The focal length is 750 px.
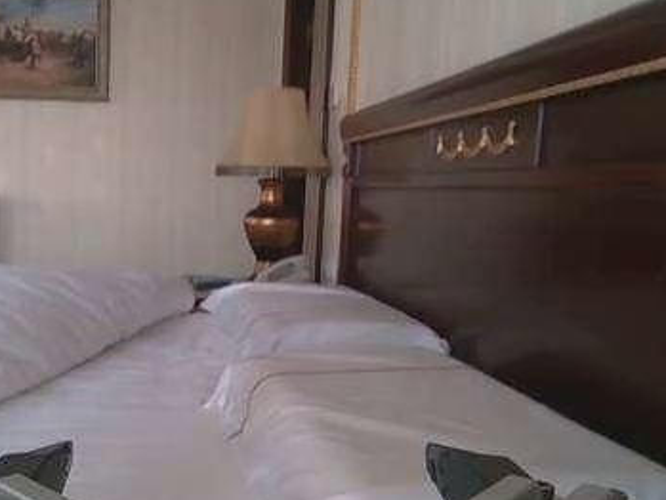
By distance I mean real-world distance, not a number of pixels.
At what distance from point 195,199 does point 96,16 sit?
1.079 m

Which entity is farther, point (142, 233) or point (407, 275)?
point (142, 233)

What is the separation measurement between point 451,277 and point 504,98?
15.61 inches

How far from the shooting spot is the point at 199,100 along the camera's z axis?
3.954 metres

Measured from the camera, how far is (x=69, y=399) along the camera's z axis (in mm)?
1240

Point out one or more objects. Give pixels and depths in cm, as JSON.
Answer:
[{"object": "pillows", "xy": [310, 321], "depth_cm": 155.6}]

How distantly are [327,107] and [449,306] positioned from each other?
1.520 m

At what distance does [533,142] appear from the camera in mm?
1249

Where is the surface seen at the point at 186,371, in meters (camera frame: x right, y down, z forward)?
(-0.302, 0.249, 1.505)

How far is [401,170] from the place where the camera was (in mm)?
1898

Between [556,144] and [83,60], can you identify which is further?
[83,60]

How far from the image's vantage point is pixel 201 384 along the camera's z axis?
140.4 cm

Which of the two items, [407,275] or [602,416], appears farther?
[407,275]

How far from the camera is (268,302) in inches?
70.77

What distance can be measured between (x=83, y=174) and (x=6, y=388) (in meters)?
2.862

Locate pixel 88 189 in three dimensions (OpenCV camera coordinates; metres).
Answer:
(-1.296, -0.323, 3.856)

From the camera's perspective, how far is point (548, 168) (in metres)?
1.201

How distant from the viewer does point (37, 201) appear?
3799 mm
